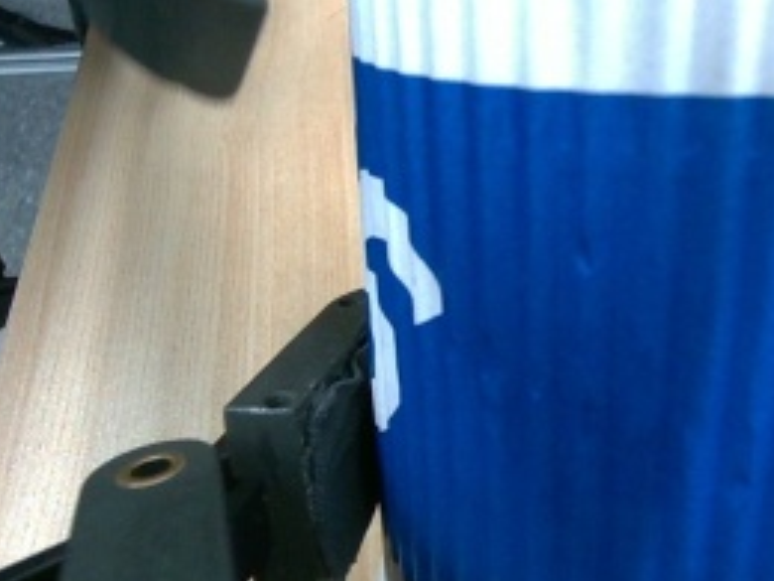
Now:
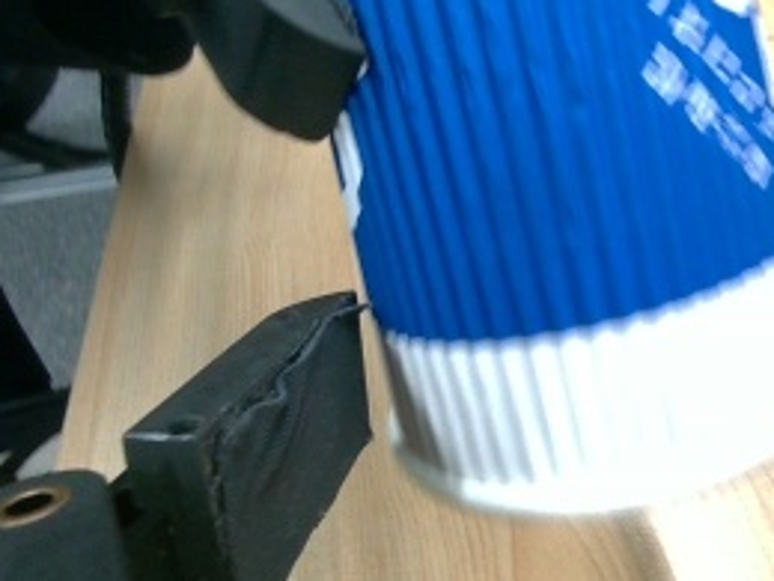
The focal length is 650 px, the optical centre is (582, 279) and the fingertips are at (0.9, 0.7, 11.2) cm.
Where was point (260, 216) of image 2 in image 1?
[242, 105]
